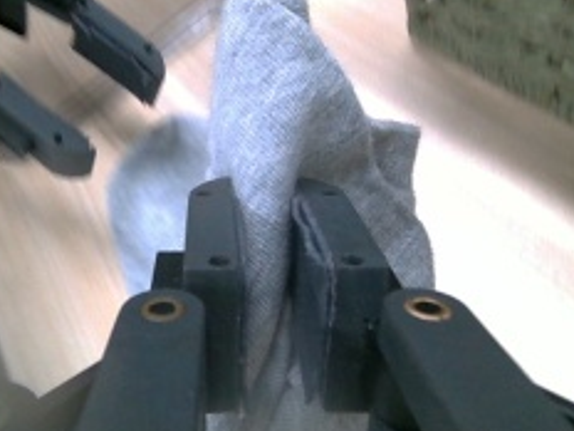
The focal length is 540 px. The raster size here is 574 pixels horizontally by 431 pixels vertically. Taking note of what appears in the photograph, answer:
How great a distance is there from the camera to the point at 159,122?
21.4 centimetres

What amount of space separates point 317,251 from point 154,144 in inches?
5.63

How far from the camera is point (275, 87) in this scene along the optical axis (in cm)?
9.9

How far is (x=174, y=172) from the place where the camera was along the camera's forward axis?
0.671 feet

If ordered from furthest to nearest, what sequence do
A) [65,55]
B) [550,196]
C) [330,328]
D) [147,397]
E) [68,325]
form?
[65,55], [68,325], [550,196], [330,328], [147,397]

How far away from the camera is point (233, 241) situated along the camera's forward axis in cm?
8.2

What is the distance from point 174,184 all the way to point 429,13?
0.366 ft

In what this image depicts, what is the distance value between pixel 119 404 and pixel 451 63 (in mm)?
186

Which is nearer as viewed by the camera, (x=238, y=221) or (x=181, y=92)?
(x=238, y=221)

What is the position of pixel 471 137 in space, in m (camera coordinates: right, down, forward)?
(0.060, -0.026, 0.187)

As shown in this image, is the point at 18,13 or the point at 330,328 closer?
the point at 330,328

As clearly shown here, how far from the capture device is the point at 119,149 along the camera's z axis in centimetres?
23.1

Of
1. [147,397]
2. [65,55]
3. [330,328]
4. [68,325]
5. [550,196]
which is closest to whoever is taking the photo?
[147,397]

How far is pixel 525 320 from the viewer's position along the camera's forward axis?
0.508 ft

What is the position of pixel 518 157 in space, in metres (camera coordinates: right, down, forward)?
(0.072, -0.019, 0.179)

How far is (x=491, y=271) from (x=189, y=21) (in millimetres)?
183

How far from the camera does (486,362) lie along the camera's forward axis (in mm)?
62

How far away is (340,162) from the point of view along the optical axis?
11.4 centimetres

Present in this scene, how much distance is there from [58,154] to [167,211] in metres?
0.05

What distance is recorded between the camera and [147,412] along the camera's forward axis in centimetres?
5.1

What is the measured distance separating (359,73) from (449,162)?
5.5 cm

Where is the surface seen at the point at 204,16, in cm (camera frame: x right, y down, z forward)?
(-4.1, -9.9, 26.0)

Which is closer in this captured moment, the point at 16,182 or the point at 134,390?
the point at 134,390
